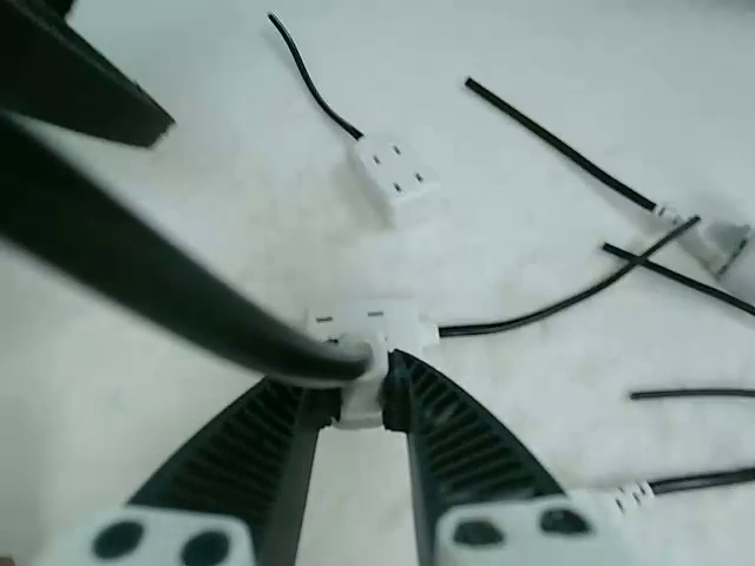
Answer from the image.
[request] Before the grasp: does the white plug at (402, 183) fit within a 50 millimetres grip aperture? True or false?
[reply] True
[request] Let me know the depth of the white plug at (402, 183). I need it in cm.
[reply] The camera is 26.4 centimetres from the white plug at (402, 183).
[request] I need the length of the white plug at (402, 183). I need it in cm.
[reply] Roughly 5.2 centimetres.
